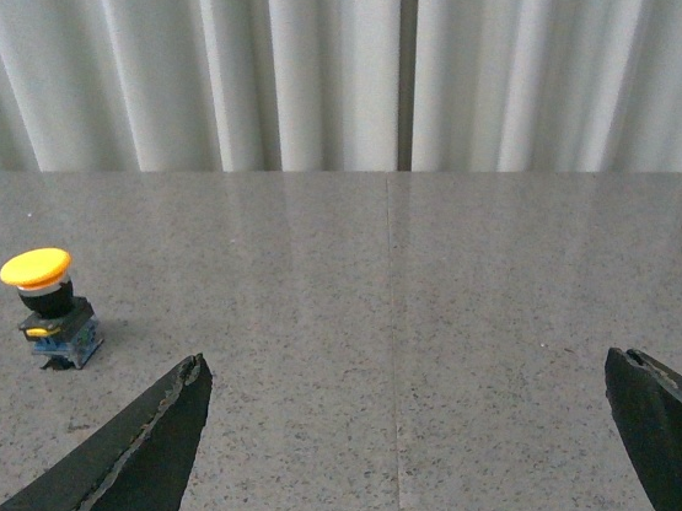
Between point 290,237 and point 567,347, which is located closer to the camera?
point 567,347

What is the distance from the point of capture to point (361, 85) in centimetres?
63.1

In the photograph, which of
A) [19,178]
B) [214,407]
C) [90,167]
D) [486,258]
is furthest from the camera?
[90,167]

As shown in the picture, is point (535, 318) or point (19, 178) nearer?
point (535, 318)

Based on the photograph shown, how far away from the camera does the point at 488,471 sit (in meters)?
0.261

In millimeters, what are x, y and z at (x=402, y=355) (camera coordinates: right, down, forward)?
(43, 70, 341)

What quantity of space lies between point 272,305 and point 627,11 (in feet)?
1.748

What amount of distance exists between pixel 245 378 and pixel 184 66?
1.566ft

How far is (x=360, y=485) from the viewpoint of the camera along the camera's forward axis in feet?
0.840

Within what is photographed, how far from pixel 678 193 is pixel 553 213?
182 millimetres

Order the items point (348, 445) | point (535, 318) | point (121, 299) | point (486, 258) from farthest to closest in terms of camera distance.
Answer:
point (486, 258) → point (121, 299) → point (535, 318) → point (348, 445)

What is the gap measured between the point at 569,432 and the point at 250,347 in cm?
21.5

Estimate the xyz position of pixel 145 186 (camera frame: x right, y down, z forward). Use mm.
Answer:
(-243, -86, 614)

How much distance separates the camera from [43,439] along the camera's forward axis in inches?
11.27

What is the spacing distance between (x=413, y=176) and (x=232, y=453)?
0.445m

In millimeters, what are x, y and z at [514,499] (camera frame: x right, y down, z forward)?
(89, 126, 247)

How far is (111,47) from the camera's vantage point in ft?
2.037

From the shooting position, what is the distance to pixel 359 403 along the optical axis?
30.5 cm

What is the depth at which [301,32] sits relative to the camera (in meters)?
0.600

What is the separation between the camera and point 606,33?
1.909ft

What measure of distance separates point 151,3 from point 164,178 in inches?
8.26

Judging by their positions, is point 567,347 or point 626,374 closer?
point 626,374

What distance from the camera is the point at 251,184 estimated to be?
24.19 inches
